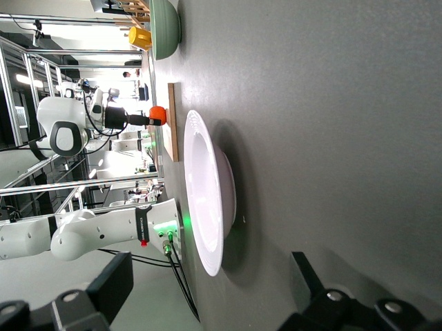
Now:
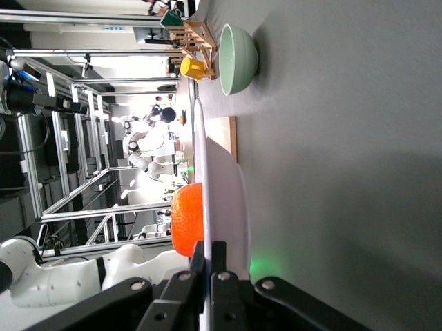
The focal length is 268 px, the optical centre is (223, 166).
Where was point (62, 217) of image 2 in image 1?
[20, 191]
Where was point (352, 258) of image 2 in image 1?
hidden
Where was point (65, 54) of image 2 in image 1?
[11, 19]
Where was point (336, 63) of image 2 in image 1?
[211, 27]
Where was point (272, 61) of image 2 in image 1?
[187, 28]
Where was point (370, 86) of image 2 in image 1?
[223, 43]
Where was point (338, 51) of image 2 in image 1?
[211, 17]
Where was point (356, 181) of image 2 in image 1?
[221, 118]
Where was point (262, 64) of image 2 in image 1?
[183, 32]
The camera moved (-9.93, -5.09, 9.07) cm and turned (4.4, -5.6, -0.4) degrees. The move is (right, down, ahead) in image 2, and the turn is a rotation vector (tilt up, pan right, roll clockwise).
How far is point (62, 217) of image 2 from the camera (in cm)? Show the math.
In image 1: (20, 191)
Lens distortion: small
With the camera's turn undone = (20, 191) rotated by (-4.4, 5.6, 0.4) degrees = (57, 208)
Disparity in y = 208 - 217 = -9 px, too small to triangulate
Depth by eye ≈ 195.0 cm
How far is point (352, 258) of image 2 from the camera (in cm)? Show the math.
In image 1: hidden, so can't triangulate
Depth by eye ≈ 27.6 cm
